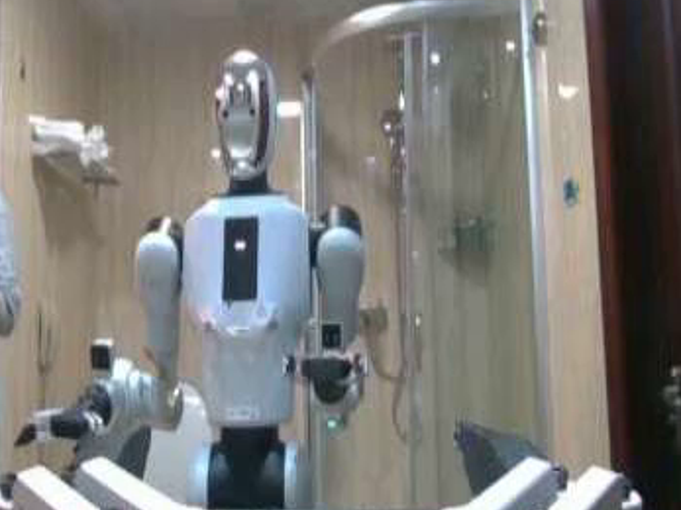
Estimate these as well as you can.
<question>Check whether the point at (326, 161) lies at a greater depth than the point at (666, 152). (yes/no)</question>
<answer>Yes.</answer>
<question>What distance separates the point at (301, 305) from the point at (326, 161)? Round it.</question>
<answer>Approximately 5 feet.</answer>
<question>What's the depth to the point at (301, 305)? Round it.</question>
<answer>Approximately 4 feet.</answer>
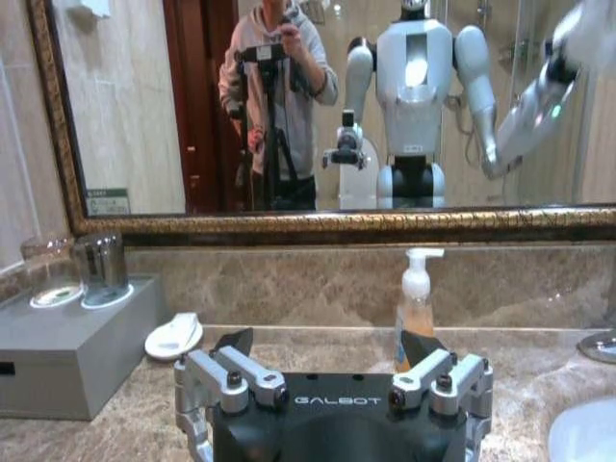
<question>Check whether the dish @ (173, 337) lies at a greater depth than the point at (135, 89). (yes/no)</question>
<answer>No.</answer>
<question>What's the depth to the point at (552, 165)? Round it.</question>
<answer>Approximately 6 feet.</answer>
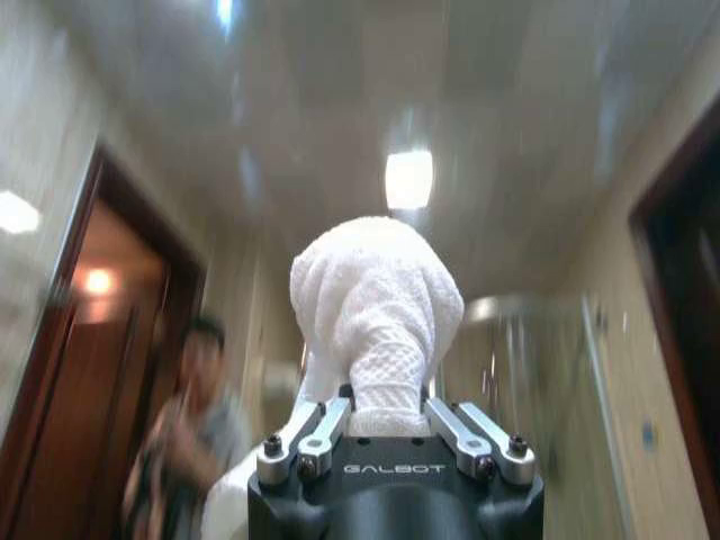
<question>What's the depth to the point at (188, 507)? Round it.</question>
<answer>Approximately 4 feet.</answer>
